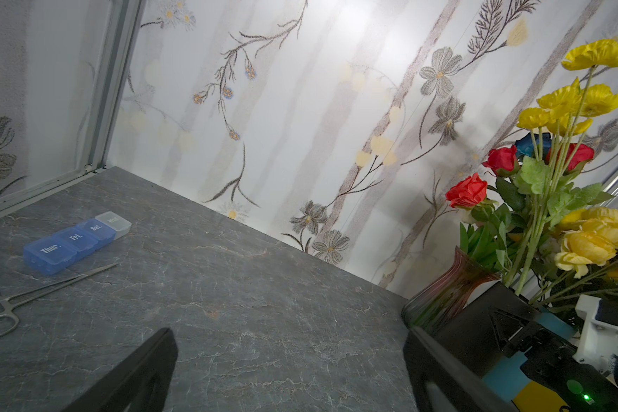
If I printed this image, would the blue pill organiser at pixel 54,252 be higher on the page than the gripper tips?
Yes.
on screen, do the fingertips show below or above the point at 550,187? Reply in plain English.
In the photo, the fingertips are below the point at 550,187.
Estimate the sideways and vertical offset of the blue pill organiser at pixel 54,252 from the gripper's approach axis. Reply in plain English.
Aligning the claw with the blue pill organiser at pixel 54,252 in the gripper frame takes 258 mm left and 72 mm down.
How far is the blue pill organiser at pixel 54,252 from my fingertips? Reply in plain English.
The distance separating the blue pill organiser at pixel 54,252 from the fingertips is 307 mm.
